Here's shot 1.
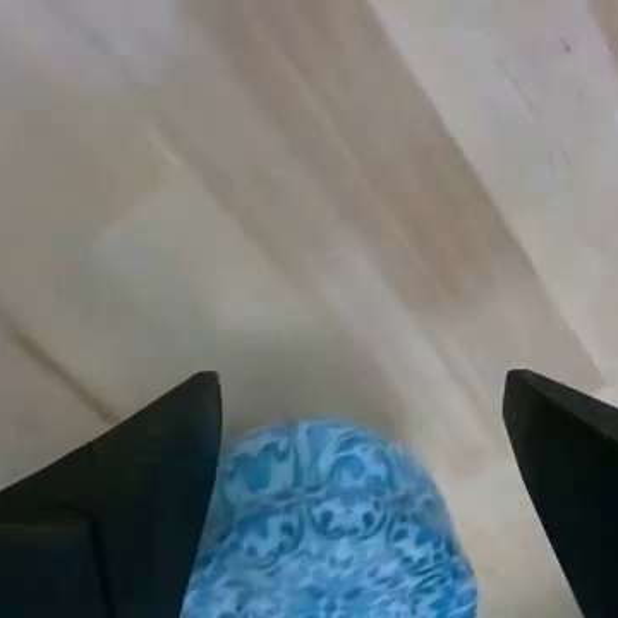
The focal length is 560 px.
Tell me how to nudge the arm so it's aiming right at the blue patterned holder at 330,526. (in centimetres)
0.9 cm left; 1.3 cm down

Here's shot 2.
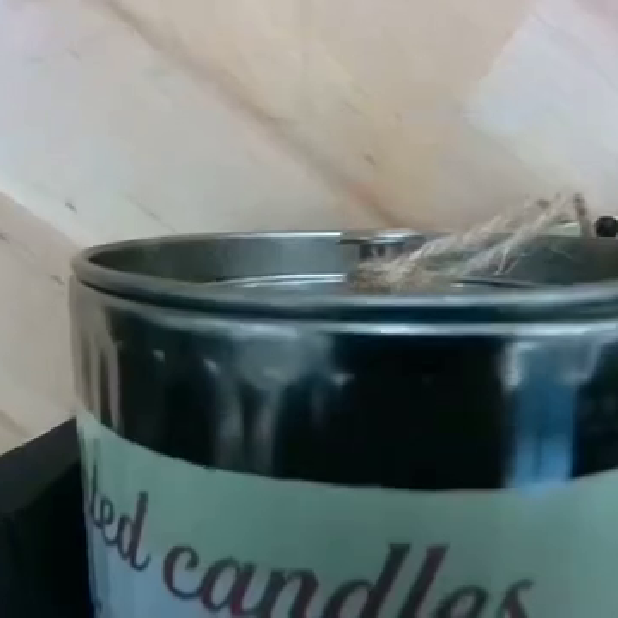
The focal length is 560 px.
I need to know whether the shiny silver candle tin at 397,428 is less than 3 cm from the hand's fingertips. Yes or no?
no

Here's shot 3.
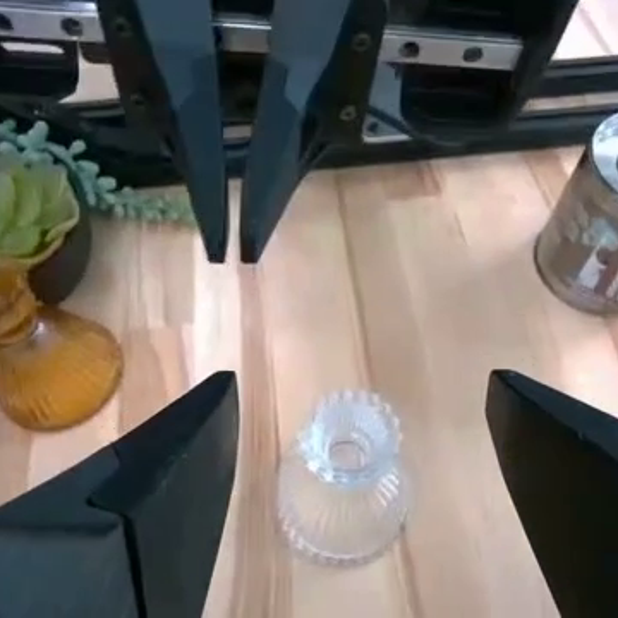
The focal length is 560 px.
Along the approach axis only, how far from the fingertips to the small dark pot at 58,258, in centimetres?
19.6 cm

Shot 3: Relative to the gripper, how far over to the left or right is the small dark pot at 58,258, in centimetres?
15.5 cm left

